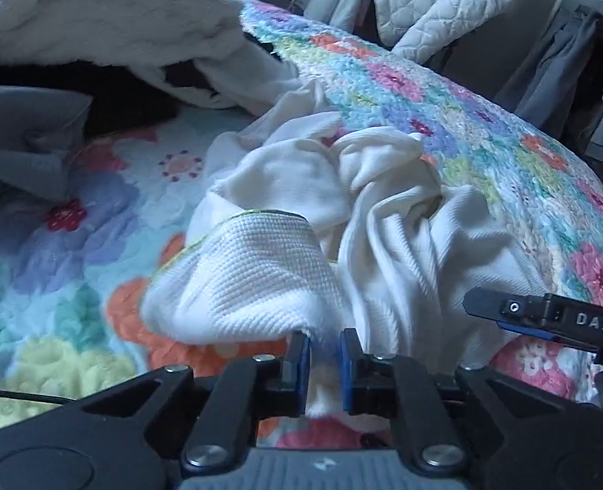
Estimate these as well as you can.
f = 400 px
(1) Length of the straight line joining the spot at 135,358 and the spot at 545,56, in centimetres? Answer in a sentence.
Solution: In the real scene, the spot at 135,358 and the spot at 545,56 are separated by 142.4 centimetres, point to point.
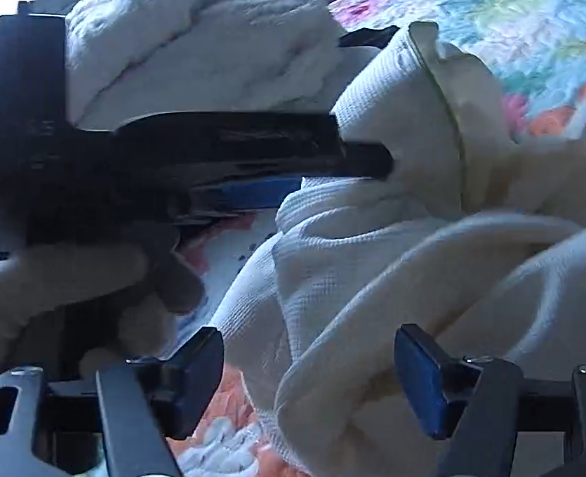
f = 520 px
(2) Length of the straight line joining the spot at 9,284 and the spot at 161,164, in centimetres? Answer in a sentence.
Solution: In the real scene, the spot at 9,284 and the spot at 161,164 are separated by 7.3 centimetres, point to point.
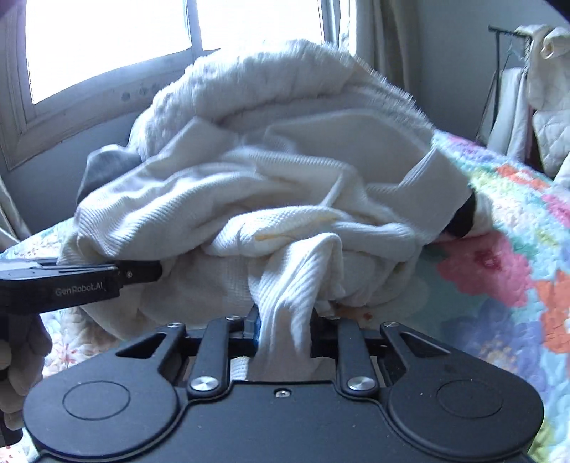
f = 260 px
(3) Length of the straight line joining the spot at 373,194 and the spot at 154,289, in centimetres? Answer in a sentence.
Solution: In the real scene, the spot at 373,194 and the spot at 154,289 are separated by 20.1 centimetres, point to point.
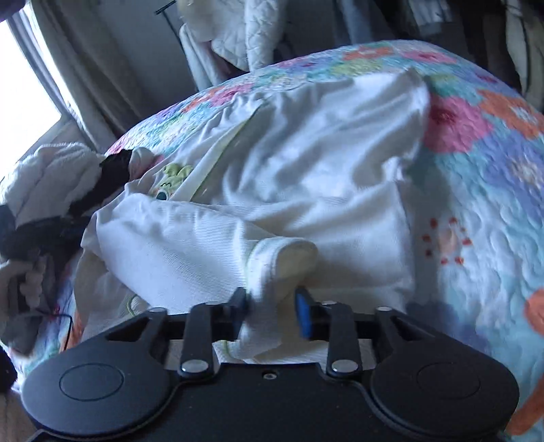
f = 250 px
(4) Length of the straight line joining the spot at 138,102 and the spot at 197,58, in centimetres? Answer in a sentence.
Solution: In the real scene, the spot at 138,102 and the spot at 197,58 are separated by 50.8 centimetres, point to point.
